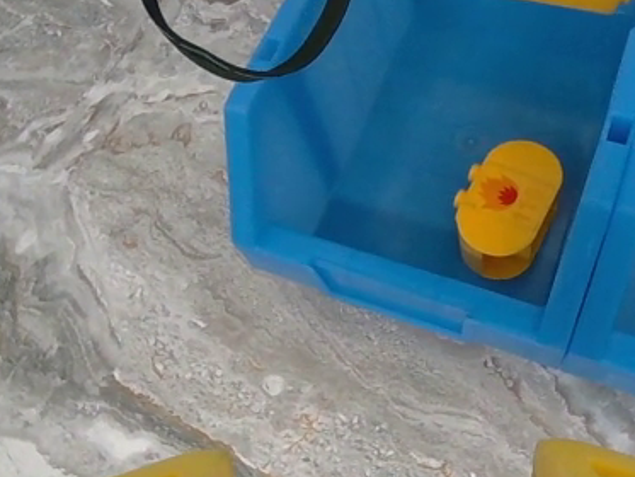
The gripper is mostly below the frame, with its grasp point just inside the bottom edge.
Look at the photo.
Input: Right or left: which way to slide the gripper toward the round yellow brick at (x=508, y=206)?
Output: right
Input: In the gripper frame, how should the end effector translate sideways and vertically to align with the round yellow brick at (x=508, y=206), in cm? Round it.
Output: right by 6 cm, down by 5 cm
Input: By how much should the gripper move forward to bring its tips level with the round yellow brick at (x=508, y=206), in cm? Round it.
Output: approx. 22 cm
